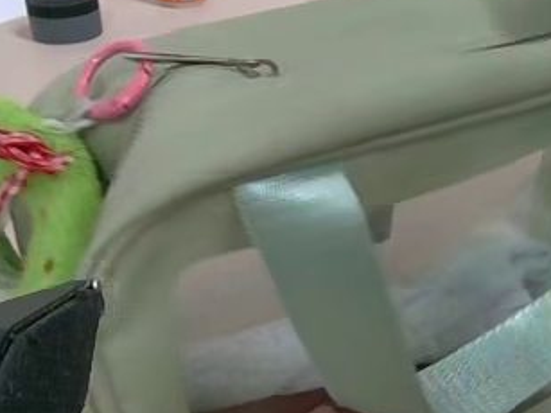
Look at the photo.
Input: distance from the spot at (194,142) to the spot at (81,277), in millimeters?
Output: 40 mm
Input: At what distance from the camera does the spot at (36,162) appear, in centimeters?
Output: 17.9 cm
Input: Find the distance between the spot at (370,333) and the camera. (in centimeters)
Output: 17.5 cm
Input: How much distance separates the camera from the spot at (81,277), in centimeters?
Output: 16.0 cm
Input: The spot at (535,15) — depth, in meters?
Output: 0.240 m
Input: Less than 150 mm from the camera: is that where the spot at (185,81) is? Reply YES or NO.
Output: NO
